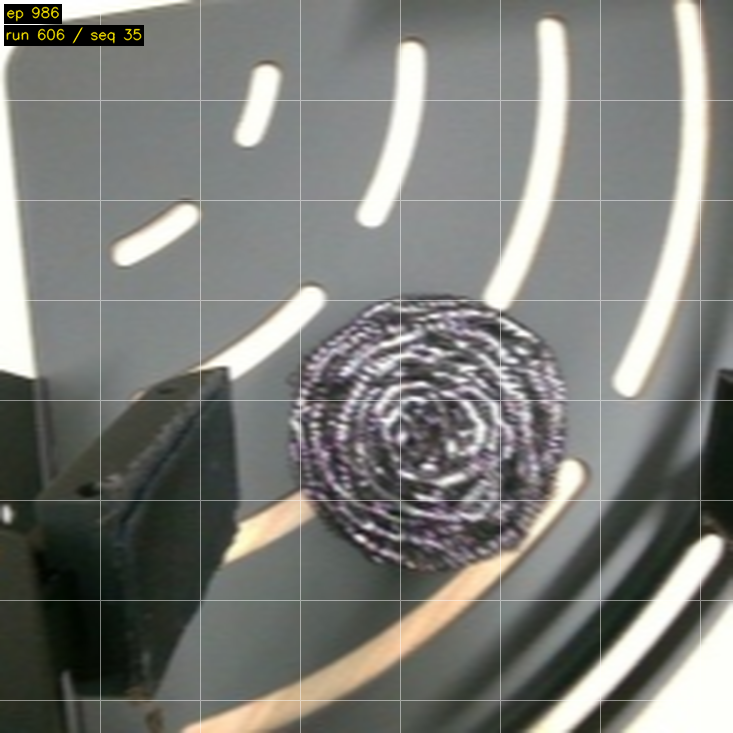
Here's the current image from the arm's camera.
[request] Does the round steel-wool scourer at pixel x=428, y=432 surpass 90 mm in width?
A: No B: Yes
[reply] A
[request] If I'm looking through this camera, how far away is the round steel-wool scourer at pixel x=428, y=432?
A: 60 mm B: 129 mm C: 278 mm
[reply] B
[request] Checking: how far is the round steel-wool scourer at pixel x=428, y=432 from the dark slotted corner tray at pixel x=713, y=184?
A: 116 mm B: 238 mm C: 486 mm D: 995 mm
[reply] A
